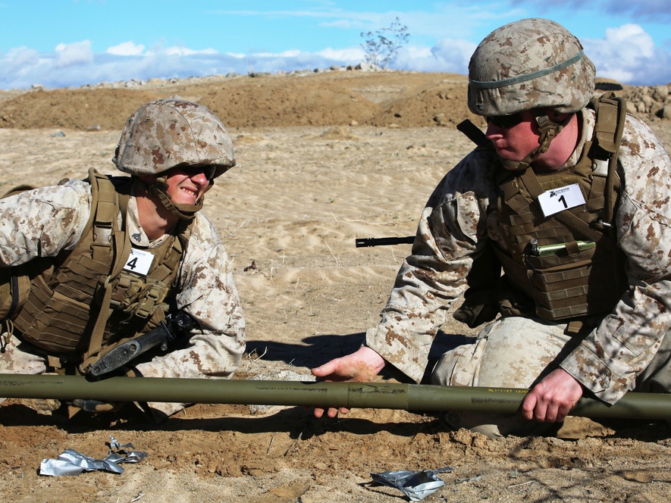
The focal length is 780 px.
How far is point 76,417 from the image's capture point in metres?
4.03

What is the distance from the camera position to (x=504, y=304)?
3.91 meters

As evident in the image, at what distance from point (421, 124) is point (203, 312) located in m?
14.9

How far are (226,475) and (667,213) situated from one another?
215 centimetres

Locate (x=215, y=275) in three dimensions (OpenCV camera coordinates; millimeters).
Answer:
(-616, 123, 4006)

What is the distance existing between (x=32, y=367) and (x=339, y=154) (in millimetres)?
9840

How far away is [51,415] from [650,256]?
3043mm

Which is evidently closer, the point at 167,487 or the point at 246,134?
the point at 167,487

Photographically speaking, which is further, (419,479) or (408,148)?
(408,148)

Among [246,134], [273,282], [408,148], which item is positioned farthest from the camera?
[246,134]

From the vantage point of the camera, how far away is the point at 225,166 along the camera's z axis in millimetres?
3763

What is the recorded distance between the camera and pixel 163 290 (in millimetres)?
3877

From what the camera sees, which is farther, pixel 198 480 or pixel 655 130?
pixel 655 130

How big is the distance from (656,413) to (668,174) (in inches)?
38.3

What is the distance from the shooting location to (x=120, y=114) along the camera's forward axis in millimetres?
20914

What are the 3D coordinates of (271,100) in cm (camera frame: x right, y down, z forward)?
(-168, -398, 2050)

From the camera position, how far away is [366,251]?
306 inches

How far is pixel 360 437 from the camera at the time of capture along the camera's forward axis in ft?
12.2

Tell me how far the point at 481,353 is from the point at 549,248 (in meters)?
0.62

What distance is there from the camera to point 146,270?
149 inches

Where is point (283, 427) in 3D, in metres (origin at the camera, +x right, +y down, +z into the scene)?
(-0.26, 0.88, 3.90)

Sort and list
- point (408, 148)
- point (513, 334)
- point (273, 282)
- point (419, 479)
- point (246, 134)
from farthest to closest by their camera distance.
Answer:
point (246, 134) → point (408, 148) → point (273, 282) → point (513, 334) → point (419, 479)

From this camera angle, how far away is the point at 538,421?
3623mm
